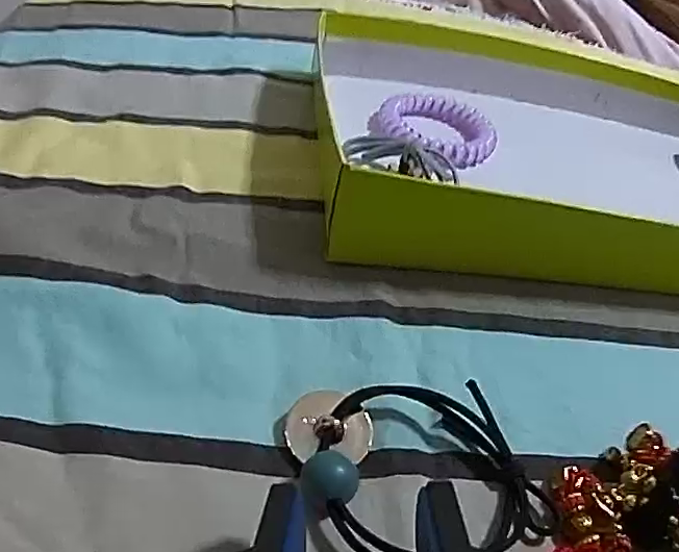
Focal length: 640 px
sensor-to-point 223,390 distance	15.7 centimetres.
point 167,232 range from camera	19.8 centimetres.
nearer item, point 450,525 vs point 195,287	Point 450,525.
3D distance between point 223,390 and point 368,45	20.4 centimetres.
